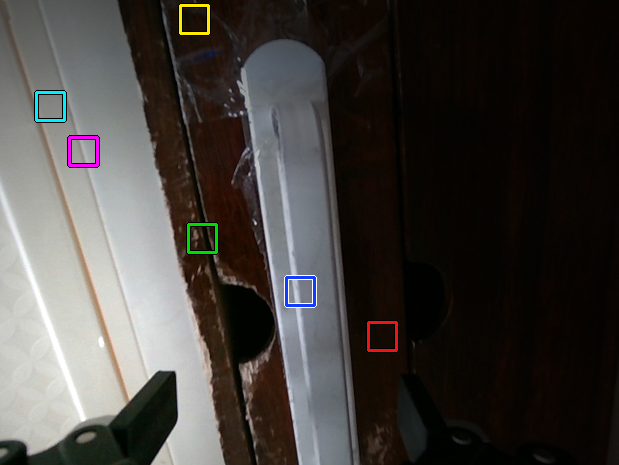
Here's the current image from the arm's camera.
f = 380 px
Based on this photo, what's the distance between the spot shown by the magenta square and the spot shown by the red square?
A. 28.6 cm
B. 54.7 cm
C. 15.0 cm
C
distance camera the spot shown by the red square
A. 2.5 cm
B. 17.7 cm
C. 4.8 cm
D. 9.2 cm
B
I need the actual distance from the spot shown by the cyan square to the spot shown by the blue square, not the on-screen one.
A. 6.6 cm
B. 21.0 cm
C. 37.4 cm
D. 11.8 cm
D
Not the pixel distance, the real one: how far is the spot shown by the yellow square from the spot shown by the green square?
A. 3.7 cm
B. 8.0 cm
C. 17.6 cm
B
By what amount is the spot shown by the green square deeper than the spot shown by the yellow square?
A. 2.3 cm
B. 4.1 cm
A
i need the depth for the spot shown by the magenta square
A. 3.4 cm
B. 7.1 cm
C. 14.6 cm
C
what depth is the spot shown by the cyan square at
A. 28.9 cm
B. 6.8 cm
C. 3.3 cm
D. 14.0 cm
D
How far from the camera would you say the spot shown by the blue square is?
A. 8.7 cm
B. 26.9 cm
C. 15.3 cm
C
